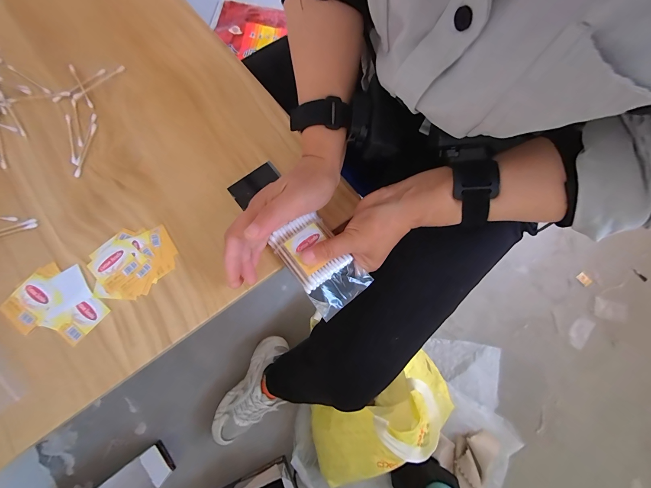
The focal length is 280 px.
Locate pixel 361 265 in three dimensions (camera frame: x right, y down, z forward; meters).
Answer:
(0.038, 0.023, 0.293)

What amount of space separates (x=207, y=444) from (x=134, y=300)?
628 mm

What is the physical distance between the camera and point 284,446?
689mm

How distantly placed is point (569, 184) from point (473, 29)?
140mm

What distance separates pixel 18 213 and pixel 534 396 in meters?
1.11

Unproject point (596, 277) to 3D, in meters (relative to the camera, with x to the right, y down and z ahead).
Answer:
(0.831, 0.101, 0.861)

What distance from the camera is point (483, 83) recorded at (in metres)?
0.17

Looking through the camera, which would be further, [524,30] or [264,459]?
[264,459]

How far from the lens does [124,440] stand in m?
0.69

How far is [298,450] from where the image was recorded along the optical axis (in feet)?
2.13

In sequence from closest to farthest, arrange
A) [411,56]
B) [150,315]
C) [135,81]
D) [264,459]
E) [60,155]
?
[411,56] → [150,315] → [60,155] → [135,81] → [264,459]

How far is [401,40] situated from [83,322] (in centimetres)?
37.0

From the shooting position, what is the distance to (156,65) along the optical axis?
37.0 centimetres

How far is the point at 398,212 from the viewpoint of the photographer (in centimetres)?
25.7

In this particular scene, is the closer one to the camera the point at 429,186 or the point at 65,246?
the point at 429,186

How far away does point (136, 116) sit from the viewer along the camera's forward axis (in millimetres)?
348

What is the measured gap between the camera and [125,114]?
0.35m

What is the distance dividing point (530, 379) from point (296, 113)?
0.94 metres

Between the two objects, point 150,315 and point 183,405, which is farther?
point 183,405

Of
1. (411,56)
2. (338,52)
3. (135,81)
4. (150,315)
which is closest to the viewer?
(411,56)

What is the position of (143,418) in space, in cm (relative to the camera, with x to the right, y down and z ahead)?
(-46.3, 44.6, 71.6)

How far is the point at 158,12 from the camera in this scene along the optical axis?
39.6 cm

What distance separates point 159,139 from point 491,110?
34.9 cm
